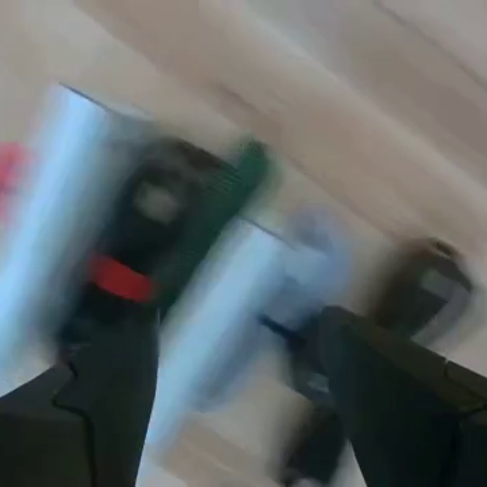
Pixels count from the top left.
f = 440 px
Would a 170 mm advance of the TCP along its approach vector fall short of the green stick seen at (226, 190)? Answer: no
